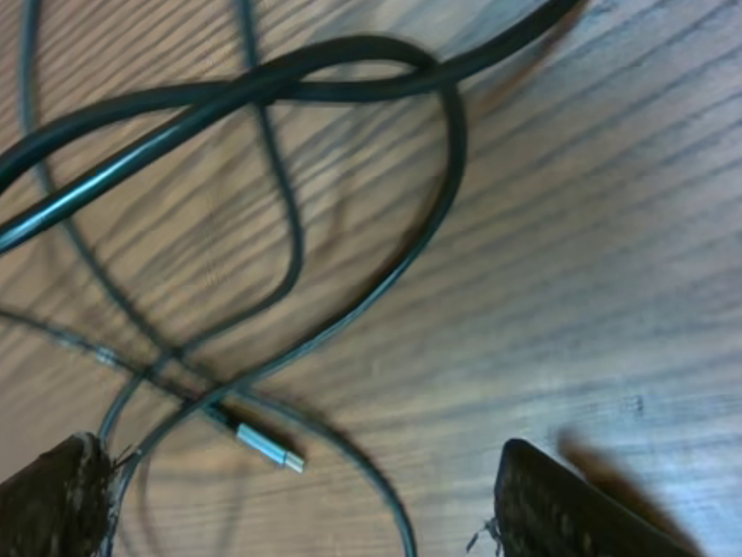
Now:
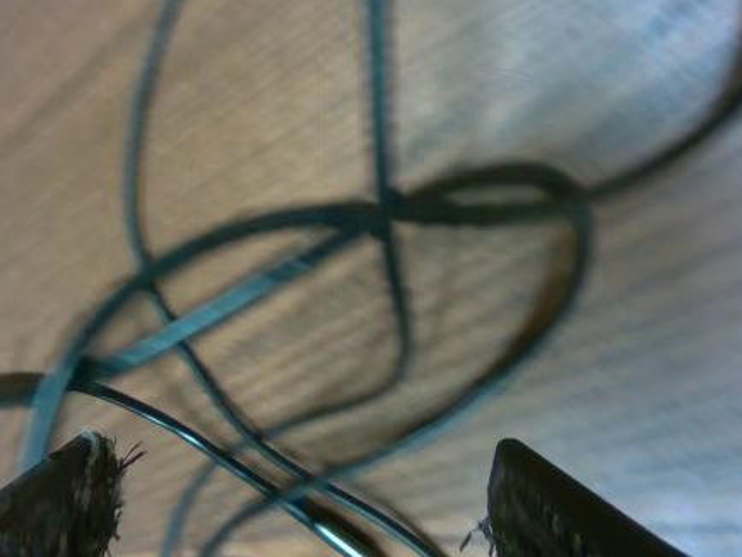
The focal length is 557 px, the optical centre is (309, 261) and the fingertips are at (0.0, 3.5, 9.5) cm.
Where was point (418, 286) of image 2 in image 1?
[312, 190]
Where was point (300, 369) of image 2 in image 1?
[210, 282]
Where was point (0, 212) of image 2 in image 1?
out of view
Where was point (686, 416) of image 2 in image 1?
[556, 292]
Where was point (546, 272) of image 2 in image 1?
[431, 166]
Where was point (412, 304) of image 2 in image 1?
[306, 211]
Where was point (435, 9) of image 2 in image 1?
out of view
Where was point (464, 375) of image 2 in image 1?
[362, 272]
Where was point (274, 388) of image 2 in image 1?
[185, 303]
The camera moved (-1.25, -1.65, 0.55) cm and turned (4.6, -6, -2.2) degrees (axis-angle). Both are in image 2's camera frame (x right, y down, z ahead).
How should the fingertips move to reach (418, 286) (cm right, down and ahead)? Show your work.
Match in image 1: (312, 190)
Lens distortion: small
With the camera's turn undone = (312, 190) rotated by (-4.6, 6, 2.2) degrees = (372, 236)
Shift in y = 236 - 286 = -50 px
Pixels from centre = 236 - 261 = -25 px
Depth = (focal length * move down - pixels from centre * move ahead) / shift = (557 * (-1.65) - (-25) * 0.55) / (-50) = (-919.05 - (-13.75)) / (-50) = -905.3 / (-50) = 18.1 cm
Right of the camera = (x - centre x) * depth / focal length = (418 - 309) * 18.1 / 557 = 3.5 cm
Down from the camera = (y - centre y) * depth / focal length = (286 - 261) * 18.1 / 557 = 0.8 cm
From the fingertips = (right, down, depth) - fingertips = (3.5, 0.8, 18.1) - (0.0, 3.5, 9.5) = (3.5, -2.7, 8.6) cm
Between the fingers? no
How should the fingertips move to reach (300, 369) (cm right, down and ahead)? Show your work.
Match in image 1: (210, 282)
Lens distortion: small
With the camera's turn undone = (210, 282) rotated by (-4.6, 6, 2.2) degrees = (267, 324)
Shift in y = 324 - 369 = -45 px
Pixels from centre = 324 - 261 = 63 px
Depth = (focal length * move down - pixels from centre * move ahead) / shift = (557 * (-1.65) - 63 * 0.55) / (-45) = (-919.05 - 34.65) / (-45) = -953.7 / (-45) = 21.2 cm
Right of the camera = (x - centre x) * depth / focal length = (300 - 309) * 21.2 / 557 = -0.3 cm
Down from the camera = (y - centre y) * depth / focal length = (369 - 261) * 21.2 / 557 = 4.1 cm
From the fingertips = (right, down, depth) - fingertips = (-0.3, 4.1, 21.2) - (0.0, 3.5, 9.5) = (-0.3, 0.6, 11.7) cm
Between the fingers? no
